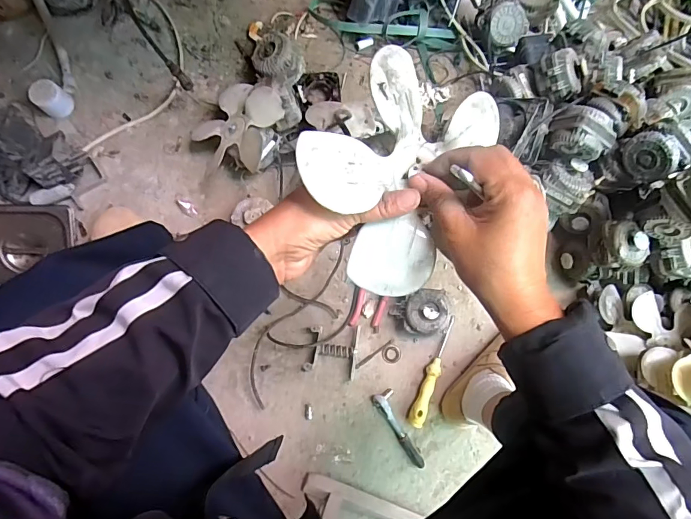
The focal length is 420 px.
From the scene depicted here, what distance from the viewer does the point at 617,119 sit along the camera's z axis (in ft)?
2.132

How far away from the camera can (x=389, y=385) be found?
0.769m

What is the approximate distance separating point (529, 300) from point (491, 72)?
67.9 centimetres

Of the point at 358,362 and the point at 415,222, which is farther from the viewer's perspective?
the point at 358,362

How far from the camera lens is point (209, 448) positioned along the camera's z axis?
38.1 centimetres

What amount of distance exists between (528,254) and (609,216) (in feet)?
1.919

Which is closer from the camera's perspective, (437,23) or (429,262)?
(429,262)

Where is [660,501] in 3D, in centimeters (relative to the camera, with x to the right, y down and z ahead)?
(19.3, 14.8, 24.9)

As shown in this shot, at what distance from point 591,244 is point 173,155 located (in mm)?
766

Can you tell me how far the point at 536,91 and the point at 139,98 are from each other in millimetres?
725

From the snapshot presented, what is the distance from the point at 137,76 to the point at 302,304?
0.523 metres

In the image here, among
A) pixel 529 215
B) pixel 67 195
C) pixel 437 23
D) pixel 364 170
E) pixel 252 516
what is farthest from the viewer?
pixel 437 23

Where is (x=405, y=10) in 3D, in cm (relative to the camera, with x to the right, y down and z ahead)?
(11.9, -48.4, 82.1)

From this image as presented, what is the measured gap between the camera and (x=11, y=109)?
792 millimetres

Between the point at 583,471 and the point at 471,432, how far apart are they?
0.524 m

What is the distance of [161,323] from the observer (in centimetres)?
27.8

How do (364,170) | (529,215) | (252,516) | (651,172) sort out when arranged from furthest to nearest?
(651,172) > (252,516) > (364,170) > (529,215)

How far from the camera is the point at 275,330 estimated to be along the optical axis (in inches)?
30.12

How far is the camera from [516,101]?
68.9 cm

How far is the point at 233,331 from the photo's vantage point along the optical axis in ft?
1.020

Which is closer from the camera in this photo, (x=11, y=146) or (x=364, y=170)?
(x=364, y=170)

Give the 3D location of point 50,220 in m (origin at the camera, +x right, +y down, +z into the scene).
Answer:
(-0.499, -0.066, 0.752)

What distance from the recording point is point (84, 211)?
30.66 inches
